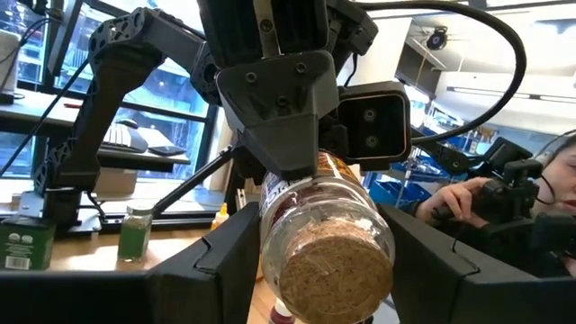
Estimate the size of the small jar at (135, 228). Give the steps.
True span: about 10.6 cm
Edges: (130, 261), (139, 204)
Apparent span = sqrt((139 - 130)^2 + (261 - 204)^2) = 58 px
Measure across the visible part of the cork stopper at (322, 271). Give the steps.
True span: about 2.8 cm
Edges: (281, 271), (391, 271)
Apparent span = 391 - 281 = 110 px
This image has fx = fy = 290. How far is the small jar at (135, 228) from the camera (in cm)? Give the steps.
Distance = focal length * true span / apparent span = 290 * 10.6 / 58 = 53.0 cm
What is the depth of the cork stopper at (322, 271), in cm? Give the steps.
Distance = focal length * true span / apparent span = 290 * 2.8 / 110 = 7.4 cm
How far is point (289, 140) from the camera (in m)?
0.11
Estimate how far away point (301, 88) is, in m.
0.14
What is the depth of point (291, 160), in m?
0.10
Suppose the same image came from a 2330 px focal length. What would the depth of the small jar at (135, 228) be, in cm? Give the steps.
Distance = focal length * true span / apparent span = 2330 * 10.6 / 58 = 425.8 cm
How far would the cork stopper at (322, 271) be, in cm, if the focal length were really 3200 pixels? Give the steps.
Distance = focal length * true span / apparent span = 3200 * 2.8 / 110 = 81.5 cm
